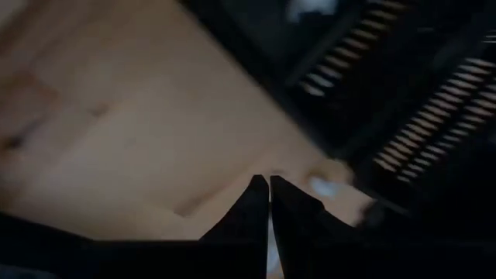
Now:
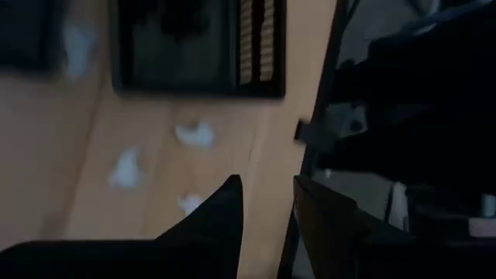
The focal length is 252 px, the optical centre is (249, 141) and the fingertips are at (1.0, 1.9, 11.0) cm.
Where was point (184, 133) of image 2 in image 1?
[319, 182]
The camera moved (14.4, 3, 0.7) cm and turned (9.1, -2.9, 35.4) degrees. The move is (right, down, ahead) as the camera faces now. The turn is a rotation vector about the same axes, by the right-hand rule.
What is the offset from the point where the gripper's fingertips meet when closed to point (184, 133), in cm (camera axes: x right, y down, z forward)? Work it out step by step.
Match in image 1: (319, 182)
Lens distortion: small
Without the rotation = (319, 182) rotated by (-9.1, 2.9, -35.4) degrees = (358, 168)
Disparity in x = 358 − 184 = 174 px
Pixels from centre = 358 − 249 = 109 px
Depth = (focal length × move right − pixels from centre × move ahead) ÷ disparity = (252 × 14.4 − 109 × 0.7) ÷ 174 = (3628.8 − 76.3) ÷ 174 = 3552.5 ÷ 174 = 20.4 cm
Right of the camera = (x − centre x) × depth ÷ focal length = (184 − 249) × 20.4 ÷ 252 = -5.3 cm
Down from the camera = (y − centre y) × depth ÷ focal length = (133 − 141) × 20.4 ÷ 252 = -0.6 cm
From the fingertips = (right, down, depth) − fingertips = (-5.3, -0.6, 20.4) − (1.0, 1.9, 11.0) = (-6.3, -2.5, 9.4) cm
Between the fingers? no
